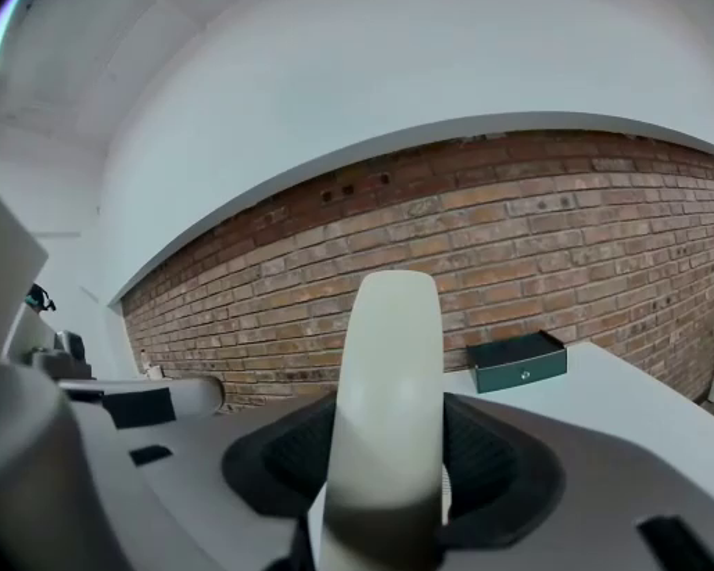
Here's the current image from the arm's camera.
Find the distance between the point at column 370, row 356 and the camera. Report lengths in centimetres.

9.1 cm

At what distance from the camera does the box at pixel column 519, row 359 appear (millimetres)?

394 mm

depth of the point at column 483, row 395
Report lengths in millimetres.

412 mm

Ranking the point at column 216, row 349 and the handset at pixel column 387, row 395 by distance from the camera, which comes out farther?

The point at column 216, row 349

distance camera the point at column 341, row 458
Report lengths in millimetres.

72 mm

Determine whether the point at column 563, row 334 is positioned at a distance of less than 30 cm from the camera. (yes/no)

No

